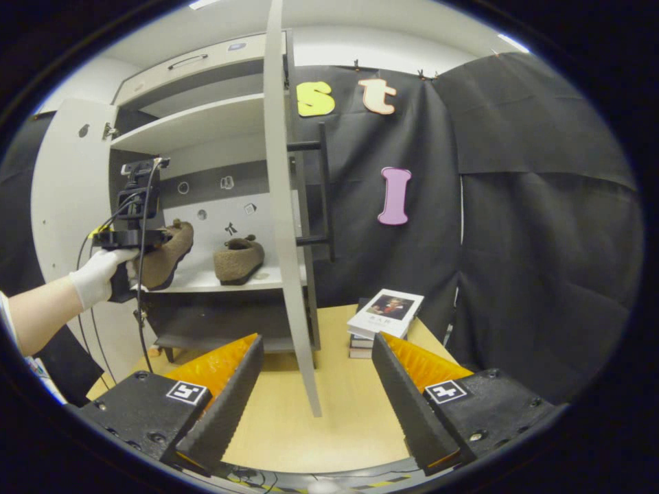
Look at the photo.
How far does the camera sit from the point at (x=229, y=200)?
651 mm
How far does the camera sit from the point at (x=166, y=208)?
600 mm
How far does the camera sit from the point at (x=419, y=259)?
1002 mm
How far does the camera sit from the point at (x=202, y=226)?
653 mm
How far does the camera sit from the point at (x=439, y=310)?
1071 mm
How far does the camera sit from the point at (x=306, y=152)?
875 mm
